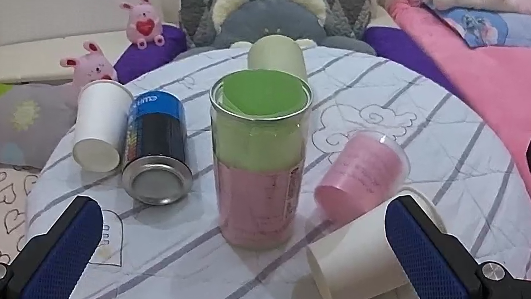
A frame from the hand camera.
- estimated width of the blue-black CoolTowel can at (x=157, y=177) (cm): 5.5
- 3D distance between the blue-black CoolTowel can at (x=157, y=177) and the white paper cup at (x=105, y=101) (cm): 12.3
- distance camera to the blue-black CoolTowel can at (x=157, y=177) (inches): 11.2
